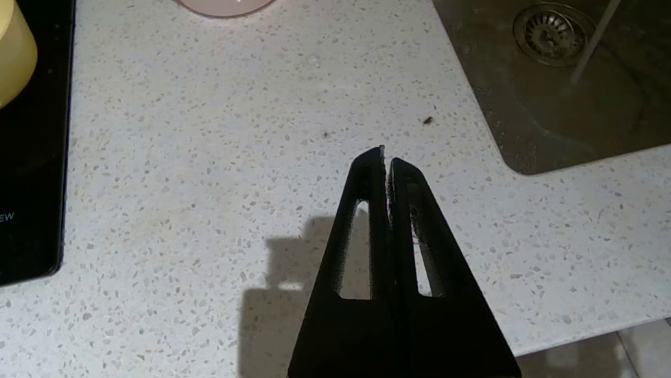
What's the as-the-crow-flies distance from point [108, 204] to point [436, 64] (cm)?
25.0 centimeters
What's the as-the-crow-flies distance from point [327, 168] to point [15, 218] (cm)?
20.7 centimeters
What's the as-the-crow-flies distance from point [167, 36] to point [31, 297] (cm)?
21.2 centimeters
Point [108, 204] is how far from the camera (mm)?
295 millimeters
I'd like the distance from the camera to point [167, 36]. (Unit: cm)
35.5 centimeters
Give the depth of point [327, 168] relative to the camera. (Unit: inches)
11.7 inches
